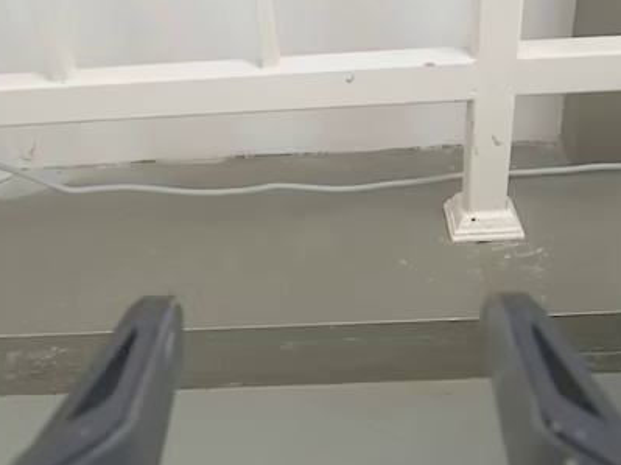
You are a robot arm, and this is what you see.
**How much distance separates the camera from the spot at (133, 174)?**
approx. 94.7 centimeters

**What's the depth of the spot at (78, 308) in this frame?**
approx. 71.6 centimeters

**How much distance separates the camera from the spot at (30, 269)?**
approx. 77.7 centimeters

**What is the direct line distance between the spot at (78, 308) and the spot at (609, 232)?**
approx. 51.9 centimeters

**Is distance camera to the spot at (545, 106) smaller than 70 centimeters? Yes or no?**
no

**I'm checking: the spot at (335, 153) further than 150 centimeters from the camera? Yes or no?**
no

